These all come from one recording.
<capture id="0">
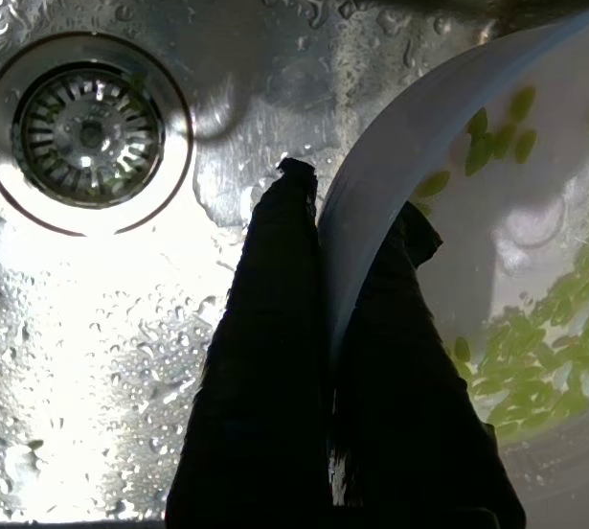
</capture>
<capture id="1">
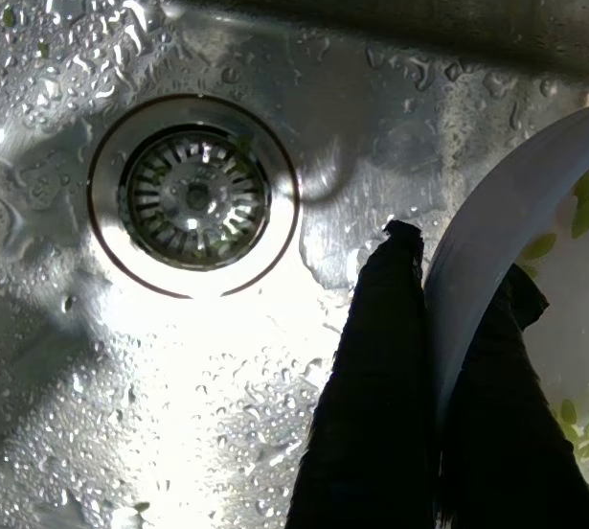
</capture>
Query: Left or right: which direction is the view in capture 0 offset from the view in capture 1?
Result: right
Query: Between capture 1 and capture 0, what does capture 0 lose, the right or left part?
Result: left
